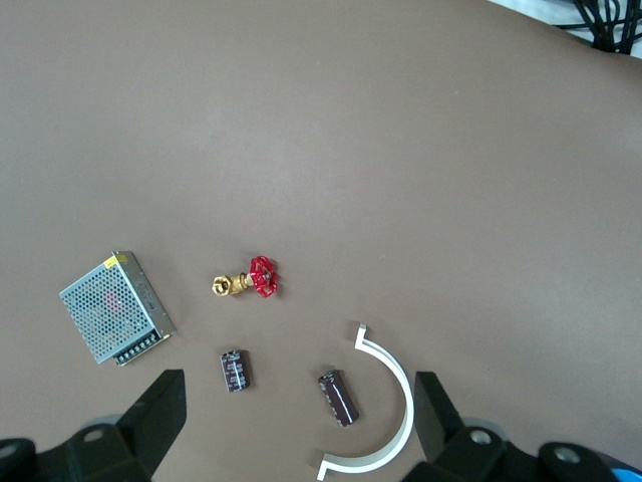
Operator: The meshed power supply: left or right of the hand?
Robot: Hmm, left.
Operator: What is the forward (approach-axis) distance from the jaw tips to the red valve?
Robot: I'd say 12.0 inches.
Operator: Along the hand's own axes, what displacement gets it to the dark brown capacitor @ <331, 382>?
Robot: Go 0.7 inches right, 5.1 inches down and 11.7 inches forward.
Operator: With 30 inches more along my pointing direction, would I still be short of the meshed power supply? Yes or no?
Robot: No.
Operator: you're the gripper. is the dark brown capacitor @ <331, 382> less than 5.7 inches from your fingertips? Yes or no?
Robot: No.
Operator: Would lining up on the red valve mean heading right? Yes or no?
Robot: No.
